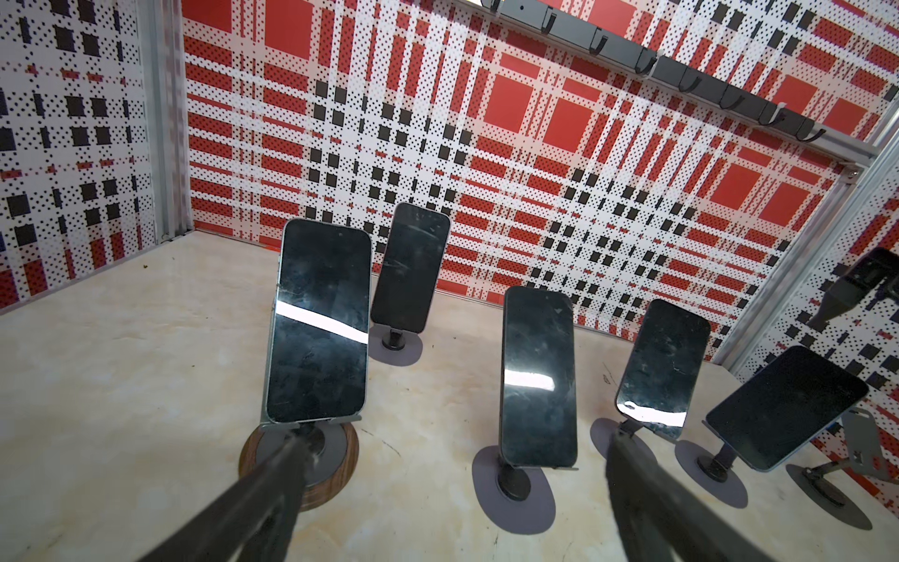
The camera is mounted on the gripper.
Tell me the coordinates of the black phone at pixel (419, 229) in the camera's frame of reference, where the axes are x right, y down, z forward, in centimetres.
(-4.4, -5.6, 38.9)
